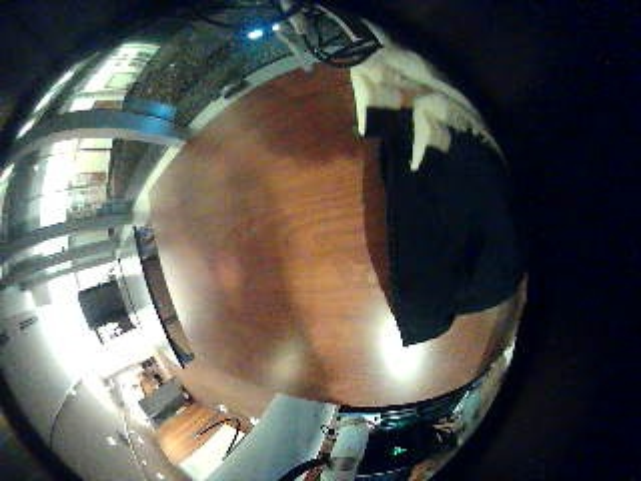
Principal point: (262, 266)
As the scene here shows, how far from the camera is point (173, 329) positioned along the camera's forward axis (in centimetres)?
244.5

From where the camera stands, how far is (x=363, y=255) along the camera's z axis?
5.90 inches

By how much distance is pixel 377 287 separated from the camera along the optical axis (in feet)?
0.485

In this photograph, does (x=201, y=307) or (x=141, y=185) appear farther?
(x=141, y=185)

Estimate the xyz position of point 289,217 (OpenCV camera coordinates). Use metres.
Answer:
(0.037, -0.064, 0.186)

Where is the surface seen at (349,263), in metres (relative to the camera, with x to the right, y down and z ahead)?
(0.104, -0.004, 0.160)

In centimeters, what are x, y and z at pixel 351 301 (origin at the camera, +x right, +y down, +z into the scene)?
(11.4, 4.4, 16.8)

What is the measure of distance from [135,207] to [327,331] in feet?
5.736

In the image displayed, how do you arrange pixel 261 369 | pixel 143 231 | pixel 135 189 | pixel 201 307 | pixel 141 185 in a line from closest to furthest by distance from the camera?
pixel 261 369 < pixel 201 307 < pixel 143 231 < pixel 141 185 < pixel 135 189

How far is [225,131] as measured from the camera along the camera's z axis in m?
0.199

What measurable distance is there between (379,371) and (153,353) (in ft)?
24.536

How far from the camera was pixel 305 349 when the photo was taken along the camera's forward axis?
0.219 meters

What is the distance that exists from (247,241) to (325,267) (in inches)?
4.73

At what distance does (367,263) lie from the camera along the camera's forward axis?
0.149m

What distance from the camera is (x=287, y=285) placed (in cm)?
21.0

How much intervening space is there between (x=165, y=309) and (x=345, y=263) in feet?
9.270

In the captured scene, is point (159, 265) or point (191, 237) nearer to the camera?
point (191, 237)

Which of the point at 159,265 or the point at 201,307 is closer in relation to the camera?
the point at 201,307

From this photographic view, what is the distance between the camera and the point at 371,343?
16.2 centimetres

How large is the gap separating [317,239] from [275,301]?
0.112 metres

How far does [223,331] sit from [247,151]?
354mm

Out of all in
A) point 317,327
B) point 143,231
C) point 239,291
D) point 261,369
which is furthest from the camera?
point 143,231

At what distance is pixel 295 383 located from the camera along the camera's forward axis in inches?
9.82
